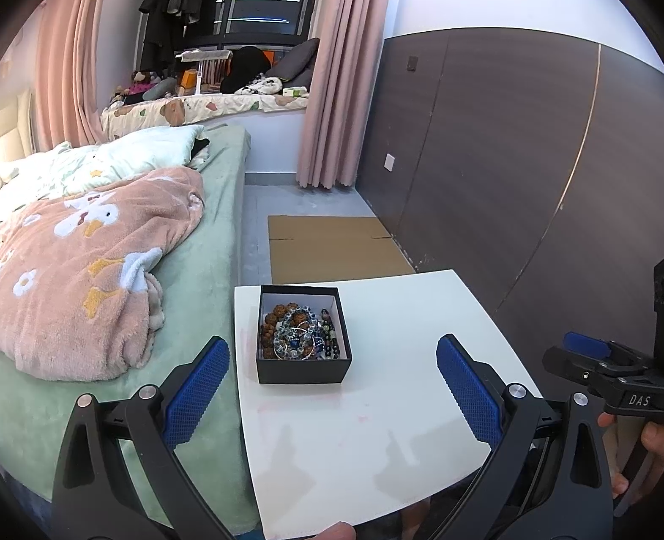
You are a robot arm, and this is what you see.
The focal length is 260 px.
In this image, the depth of the spot at pixel (303, 354) is roughly 30.4 cm.
The real-world distance between the spot at pixel (498, 371) and the spot at pixel (303, 354) is approximately 31.9 cm.
The distance separating the spot at pixel (514, 157) and the spot at pixel (210, 135) is roughly 140.3 cm.
